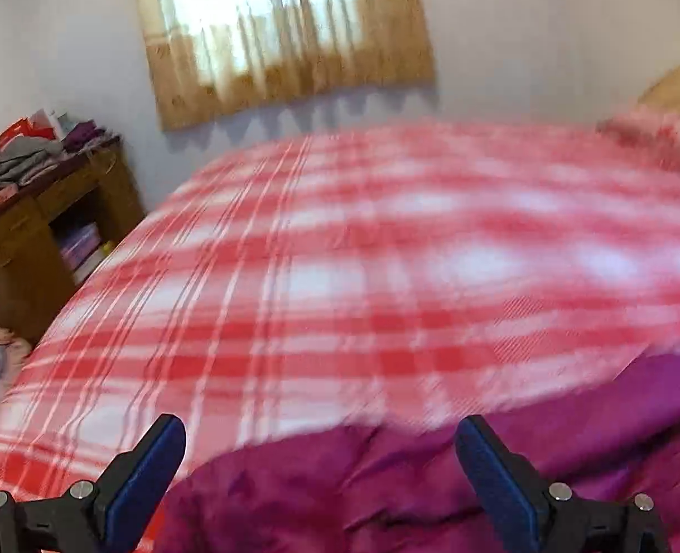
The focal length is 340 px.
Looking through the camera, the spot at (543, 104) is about 151.4 cm away.
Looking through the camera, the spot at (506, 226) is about 37.3 cm away.
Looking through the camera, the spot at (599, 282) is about 26.4 cm away.
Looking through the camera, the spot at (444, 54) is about 143.8 cm away.
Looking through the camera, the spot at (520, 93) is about 150.2 cm away.
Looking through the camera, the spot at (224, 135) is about 177.3 cm away.
